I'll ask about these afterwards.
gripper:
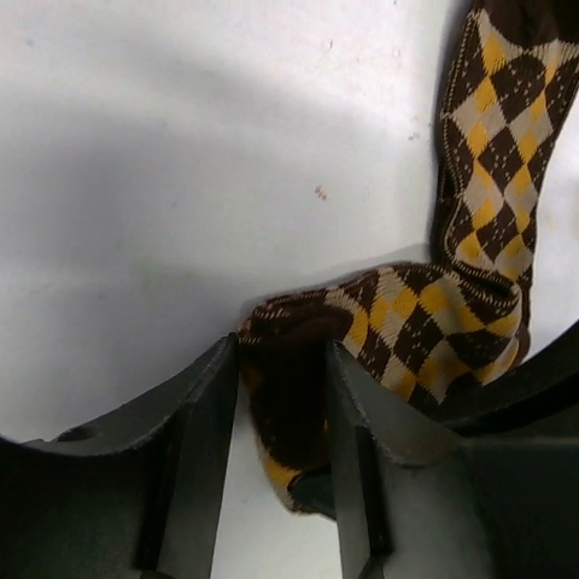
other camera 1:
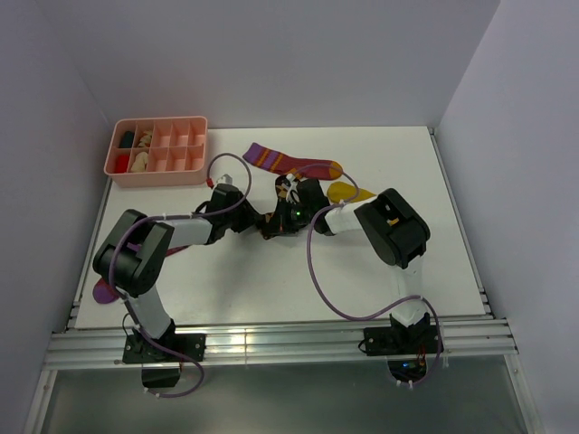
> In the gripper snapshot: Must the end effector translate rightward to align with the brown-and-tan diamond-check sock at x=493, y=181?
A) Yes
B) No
A)
